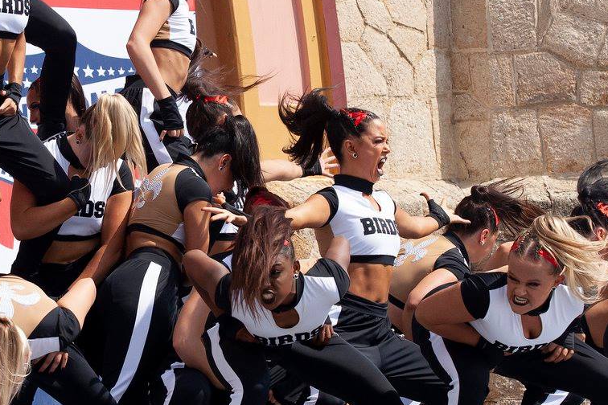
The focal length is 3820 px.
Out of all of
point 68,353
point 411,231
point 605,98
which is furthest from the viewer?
point 605,98

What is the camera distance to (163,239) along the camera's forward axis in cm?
1489

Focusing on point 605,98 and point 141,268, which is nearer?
point 141,268

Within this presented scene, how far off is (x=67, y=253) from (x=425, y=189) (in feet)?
33.7

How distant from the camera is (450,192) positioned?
26271 millimetres

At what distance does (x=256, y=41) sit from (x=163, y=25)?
6.21 m

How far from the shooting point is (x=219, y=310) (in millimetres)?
13707

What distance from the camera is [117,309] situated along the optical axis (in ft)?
48.2

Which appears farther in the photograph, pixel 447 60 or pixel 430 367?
pixel 447 60

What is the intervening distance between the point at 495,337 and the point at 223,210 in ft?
3.65

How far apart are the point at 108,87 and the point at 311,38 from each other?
10.0 feet

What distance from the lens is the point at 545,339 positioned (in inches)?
558

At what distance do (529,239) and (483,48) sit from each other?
42.3 feet

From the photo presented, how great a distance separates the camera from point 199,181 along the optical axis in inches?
575

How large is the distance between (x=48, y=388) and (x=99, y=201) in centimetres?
195

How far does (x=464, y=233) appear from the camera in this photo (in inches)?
638

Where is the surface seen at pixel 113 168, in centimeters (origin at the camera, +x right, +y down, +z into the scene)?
(-76, -14, 1536)

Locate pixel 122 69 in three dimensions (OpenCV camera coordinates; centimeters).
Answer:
(-106, -78, 2227)

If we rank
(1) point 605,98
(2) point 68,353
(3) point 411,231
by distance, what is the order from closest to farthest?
(2) point 68,353 < (3) point 411,231 < (1) point 605,98

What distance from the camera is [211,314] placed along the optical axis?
14284 mm

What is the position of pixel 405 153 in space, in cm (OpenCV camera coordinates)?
(69, -33, 2595)

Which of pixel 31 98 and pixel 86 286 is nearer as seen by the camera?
pixel 86 286

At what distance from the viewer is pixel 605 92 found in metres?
26.3
